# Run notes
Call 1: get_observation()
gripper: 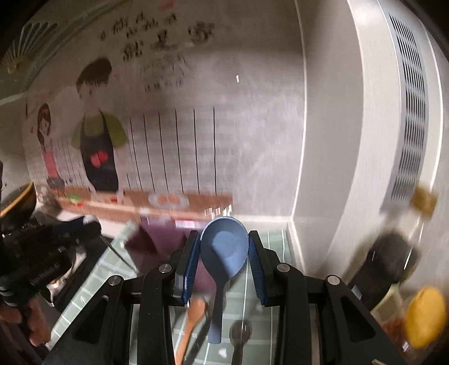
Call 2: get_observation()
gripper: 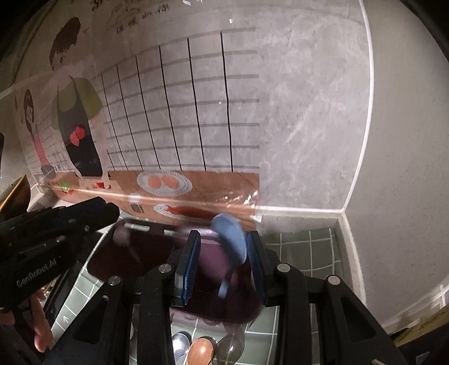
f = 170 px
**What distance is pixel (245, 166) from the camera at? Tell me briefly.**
Approximately 235 mm.

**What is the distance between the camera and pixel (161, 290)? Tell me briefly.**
Estimated at 62 mm.

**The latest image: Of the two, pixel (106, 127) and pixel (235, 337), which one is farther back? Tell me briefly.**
Probably pixel (106, 127).

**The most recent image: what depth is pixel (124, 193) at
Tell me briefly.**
Roughly 334 mm from the viewpoint.

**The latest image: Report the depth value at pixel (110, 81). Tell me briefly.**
188 mm, roughly.

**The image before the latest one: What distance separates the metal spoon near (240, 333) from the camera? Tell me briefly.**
It's about 210 mm away.

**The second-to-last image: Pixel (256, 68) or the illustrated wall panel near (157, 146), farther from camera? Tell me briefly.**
Probably the illustrated wall panel near (157, 146).

